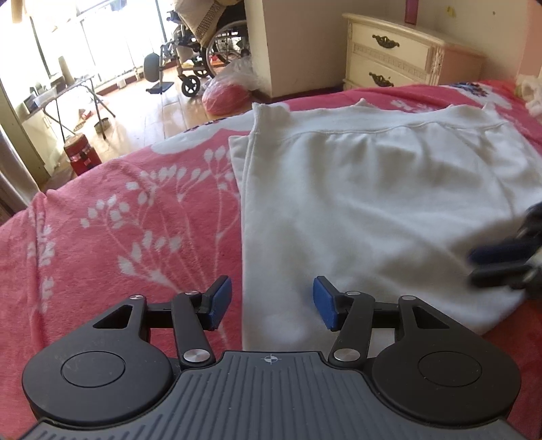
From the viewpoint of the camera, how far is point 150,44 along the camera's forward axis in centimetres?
198.7

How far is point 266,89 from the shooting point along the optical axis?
4.267 ft

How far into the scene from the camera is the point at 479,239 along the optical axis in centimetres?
16.5

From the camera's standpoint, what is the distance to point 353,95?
36.0 cm

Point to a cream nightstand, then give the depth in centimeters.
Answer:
(407, 58), 72.4 centimeters

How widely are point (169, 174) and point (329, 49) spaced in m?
1.315

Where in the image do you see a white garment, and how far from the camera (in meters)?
(373, 210), 0.196 meters

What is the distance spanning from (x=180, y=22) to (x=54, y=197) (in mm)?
1447

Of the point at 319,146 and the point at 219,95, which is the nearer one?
the point at 319,146

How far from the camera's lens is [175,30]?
4.034 ft

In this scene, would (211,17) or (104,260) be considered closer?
(104,260)

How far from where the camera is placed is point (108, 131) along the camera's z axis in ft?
4.955

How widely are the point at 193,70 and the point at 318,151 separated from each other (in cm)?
170.8

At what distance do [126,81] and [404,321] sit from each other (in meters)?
3.112

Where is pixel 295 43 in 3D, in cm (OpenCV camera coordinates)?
(12.2, -92.7, 107.0)

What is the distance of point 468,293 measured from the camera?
149mm

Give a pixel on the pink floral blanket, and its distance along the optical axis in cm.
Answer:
[119,220], 22.5 cm

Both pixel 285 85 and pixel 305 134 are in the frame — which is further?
pixel 285 85

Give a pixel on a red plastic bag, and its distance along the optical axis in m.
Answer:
(227, 98), 1.293 m

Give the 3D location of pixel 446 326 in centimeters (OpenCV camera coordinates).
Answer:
(5.8, 3.4, 6.5)

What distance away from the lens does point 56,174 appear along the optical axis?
48.66 inches

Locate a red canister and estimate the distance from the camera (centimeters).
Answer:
(81, 152), 48.7 centimeters

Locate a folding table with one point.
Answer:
[69, 87]
